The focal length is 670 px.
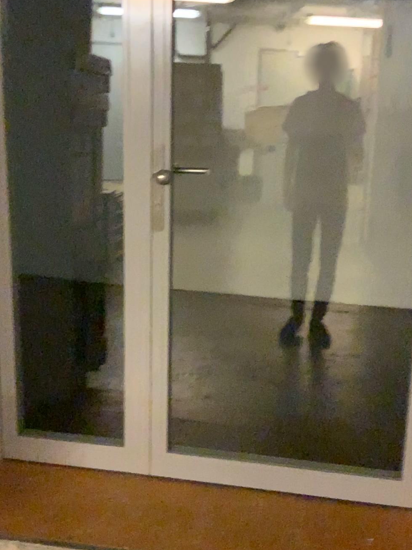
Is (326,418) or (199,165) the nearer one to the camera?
(326,418)

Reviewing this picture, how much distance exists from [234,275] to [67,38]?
1.86 meters

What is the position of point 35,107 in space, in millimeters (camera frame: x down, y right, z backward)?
(-1098, -1123, -4399)

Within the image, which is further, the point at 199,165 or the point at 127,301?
the point at 199,165

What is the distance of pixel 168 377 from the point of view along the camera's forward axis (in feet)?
10.6

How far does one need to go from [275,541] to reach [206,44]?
302 cm

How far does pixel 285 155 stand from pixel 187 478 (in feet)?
7.85

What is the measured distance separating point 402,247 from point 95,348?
6.51 ft

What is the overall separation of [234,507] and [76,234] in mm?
2655

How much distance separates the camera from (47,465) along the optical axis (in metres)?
2.40

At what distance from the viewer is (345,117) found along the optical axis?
4.03 metres

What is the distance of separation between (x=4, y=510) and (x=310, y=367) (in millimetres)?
1696

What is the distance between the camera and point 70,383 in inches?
119

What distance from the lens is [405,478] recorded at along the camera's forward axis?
217 centimetres

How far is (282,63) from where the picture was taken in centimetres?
402

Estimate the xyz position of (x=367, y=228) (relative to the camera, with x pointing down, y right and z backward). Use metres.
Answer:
(-0.29, 1.01, -4.17)

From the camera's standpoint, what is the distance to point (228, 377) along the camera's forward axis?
10.8ft

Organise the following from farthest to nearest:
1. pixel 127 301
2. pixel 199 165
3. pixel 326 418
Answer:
pixel 199 165 > pixel 326 418 > pixel 127 301

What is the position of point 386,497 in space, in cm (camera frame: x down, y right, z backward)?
(71, 58, -218)

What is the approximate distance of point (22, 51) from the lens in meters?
4.32

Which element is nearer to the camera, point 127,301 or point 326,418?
point 127,301

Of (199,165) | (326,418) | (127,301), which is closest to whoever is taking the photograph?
(127,301)

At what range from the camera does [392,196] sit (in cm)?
408
